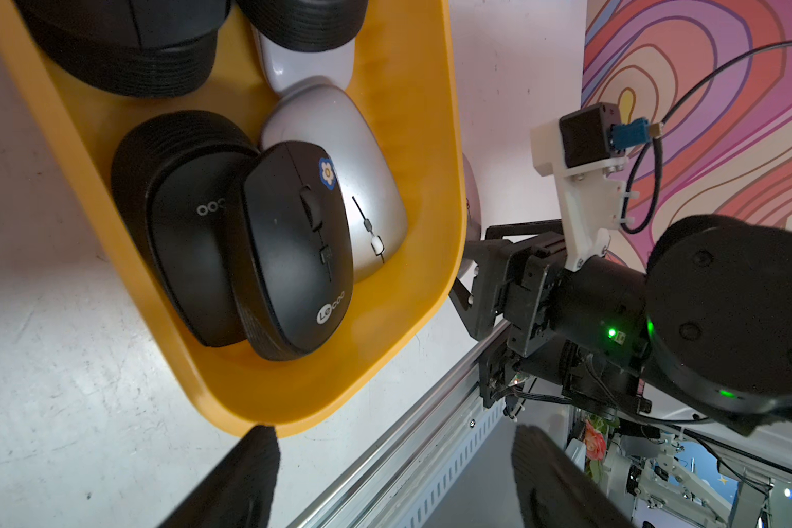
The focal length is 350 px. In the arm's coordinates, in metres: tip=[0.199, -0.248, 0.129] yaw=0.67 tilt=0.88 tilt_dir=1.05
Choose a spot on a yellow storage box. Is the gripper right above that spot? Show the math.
Yellow storage box: pixel (410, 81)
Going straight down, the gripper lands at: (255, 355)
Error right in the picture ≈ 0.101 m
Error up in the picture ≈ 0.121 m
Picture right, in the arm's axes = (cos(yaw), sin(yaw)) = (cos(0.67), sin(0.67)) = (0.784, 0.621)
Picture up, in the arm's axes = (-sin(yaw), cos(yaw)) = (-0.621, 0.784)
Move = error right × picture right + error up × picture up = 0.101 × (0.784, 0.621) + 0.121 × (-0.621, 0.784) = (0.004, 0.158) m
Goal = tip + move = (0.199, -0.248) + (0.004, 0.158) = (0.203, -0.090) m
Distance to move = √(0.004² + 0.158²) = 0.158 m
Lined up (within 0.02 m)? 0.158 ≥ 0.02, so no
